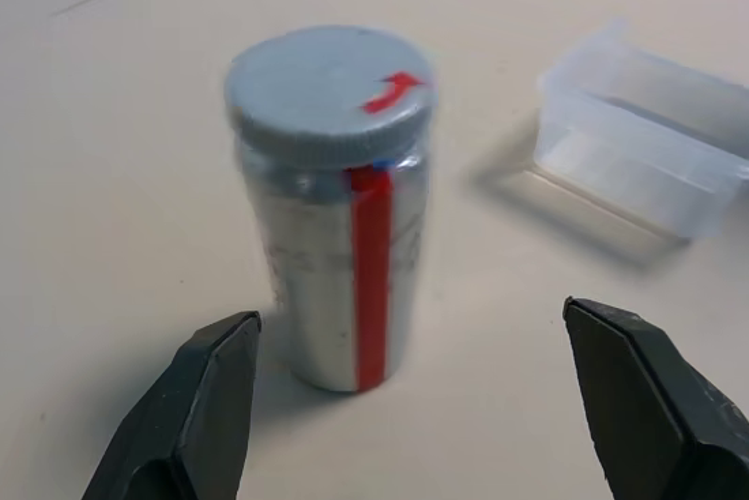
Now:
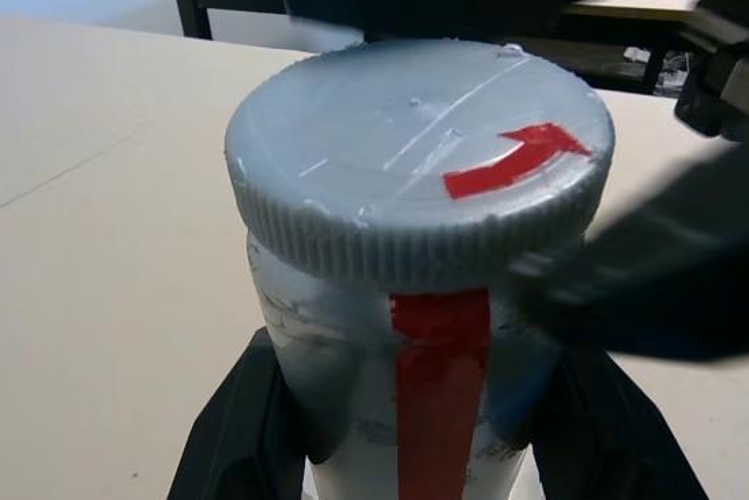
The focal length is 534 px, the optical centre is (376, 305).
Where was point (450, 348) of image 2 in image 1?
moved
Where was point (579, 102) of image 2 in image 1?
moved
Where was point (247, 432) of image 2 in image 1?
moved
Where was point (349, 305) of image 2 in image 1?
moved
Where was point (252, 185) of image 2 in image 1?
moved
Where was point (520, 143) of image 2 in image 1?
moved
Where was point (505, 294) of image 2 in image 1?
on the gripper
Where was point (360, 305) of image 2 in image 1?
moved
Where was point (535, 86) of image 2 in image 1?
moved
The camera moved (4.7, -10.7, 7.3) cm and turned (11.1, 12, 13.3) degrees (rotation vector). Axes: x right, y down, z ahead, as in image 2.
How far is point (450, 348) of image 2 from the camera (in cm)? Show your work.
In image 1: it moved, so can't triangulate
Depth by eye: about 7.1 cm
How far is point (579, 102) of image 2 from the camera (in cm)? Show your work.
In image 1: it moved, so can't triangulate
Depth by eye: about 7.3 cm
